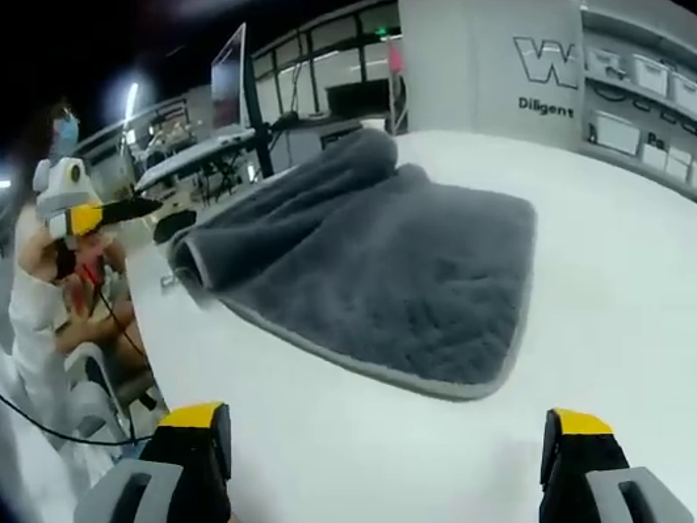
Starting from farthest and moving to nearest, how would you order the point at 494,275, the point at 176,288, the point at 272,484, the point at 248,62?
the point at 248,62 > the point at 176,288 > the point at 494,275 > the point at 272,484

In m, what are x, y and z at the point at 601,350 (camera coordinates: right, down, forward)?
(0.180, 0.060, 0.129)

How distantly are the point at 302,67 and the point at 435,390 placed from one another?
483.9 centimetres

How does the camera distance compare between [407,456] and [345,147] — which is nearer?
[407,456]

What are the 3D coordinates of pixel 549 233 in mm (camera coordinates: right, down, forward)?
(238, -39, 268)

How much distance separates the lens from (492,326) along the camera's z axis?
0.548 ft

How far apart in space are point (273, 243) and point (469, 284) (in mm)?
191

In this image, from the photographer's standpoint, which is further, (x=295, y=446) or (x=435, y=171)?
(x=435, y=171)

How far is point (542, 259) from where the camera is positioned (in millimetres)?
228

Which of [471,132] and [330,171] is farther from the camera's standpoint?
[471,132]

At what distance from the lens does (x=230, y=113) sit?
20.14 inches

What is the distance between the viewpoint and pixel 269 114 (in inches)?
184.91

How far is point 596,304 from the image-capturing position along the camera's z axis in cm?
16.5

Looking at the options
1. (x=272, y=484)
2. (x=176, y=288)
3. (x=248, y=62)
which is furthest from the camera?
(x=248, y=62)

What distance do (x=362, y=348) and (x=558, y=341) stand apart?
140 millimetres

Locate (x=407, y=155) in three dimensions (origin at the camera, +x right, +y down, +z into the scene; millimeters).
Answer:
(143, -270, 656)

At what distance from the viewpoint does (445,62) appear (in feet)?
6.683

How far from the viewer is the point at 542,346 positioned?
5.88 inches

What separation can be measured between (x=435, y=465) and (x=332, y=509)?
56mm

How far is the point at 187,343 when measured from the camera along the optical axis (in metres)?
0.209

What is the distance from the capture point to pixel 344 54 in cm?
311.5

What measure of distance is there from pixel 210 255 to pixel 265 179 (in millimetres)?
486

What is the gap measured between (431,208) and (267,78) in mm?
5394
